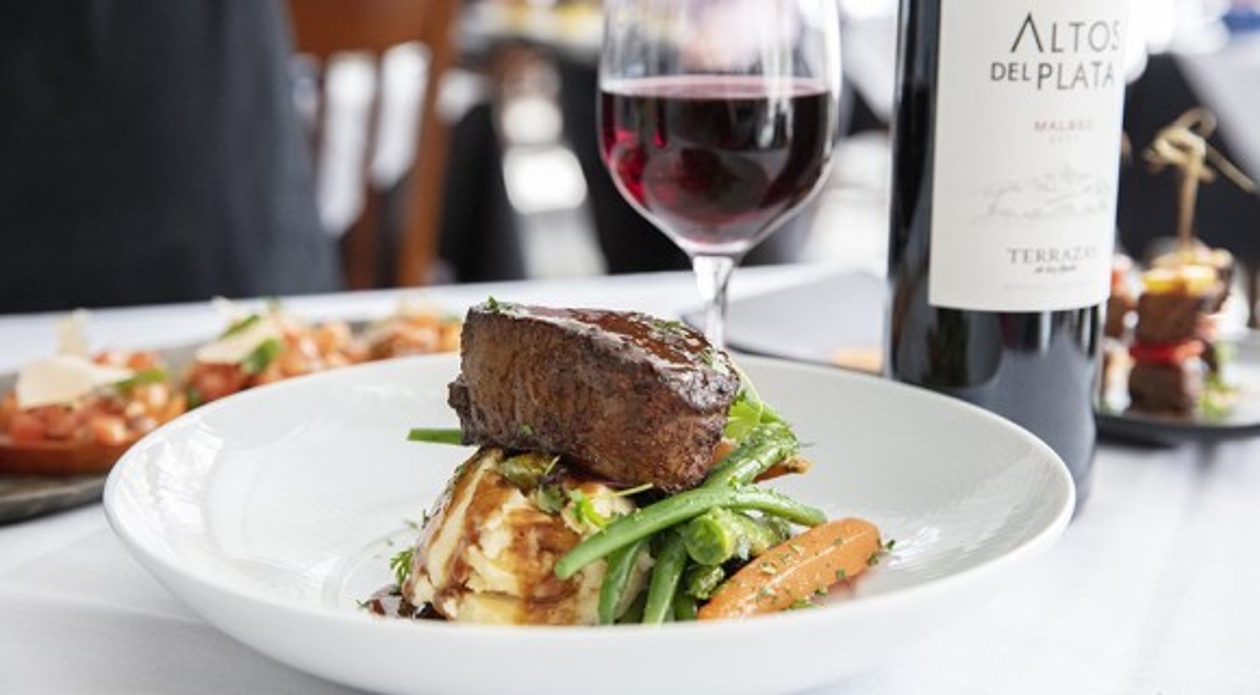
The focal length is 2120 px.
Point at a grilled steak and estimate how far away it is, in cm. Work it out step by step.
Location: (594, 389)
Opposite edges: (463, 363), (724, 418)
Size in the image = √((724 − 463)² + (418 − 363)²) = 267 px
Real size ≈ 7.4 cm
Distance from the camera = focal length × real size / size in the image = 2120 × 7.4 / 267 = 58.8 cm
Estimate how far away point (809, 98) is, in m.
0.741
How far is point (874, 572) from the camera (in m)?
0.618
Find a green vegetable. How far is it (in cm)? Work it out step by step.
Location: (681, 513)
Opposite edges: (557, 563), (820, 511)
Size in the image = √((820 − 557)² + (563 − 511)²) = 268 px
Real size ≈ 7.4 cm
Distance from the camera = focal length × real size / size in the image = 2120 × 7.4 / 268 = 58.5 cm
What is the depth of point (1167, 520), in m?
0.733
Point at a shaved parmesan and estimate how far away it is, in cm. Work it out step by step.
Location: (64, 381)
Opposite edges: (16, 389), (133, 372)
Size in the image = √((133 − 16)² + (389 − 372)²) = 118 px
Real size ≈ 4.2 cm
Distance from the camera = focal length × real size / size in the image = 2120 × 4.2 / 118 = 75.5 cm
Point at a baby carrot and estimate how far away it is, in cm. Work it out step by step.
Location: (796, 570)
Opposite edges: (698, 615), (878, 531)
Size in the image = √((878 − 698)² + (615 − 531)²) = 199 px
Real size ≈ 5.6 cm
Distance from the camera = focal length × real size / size in the image = 2120 × 5.6 / 199 = 59.7 cm
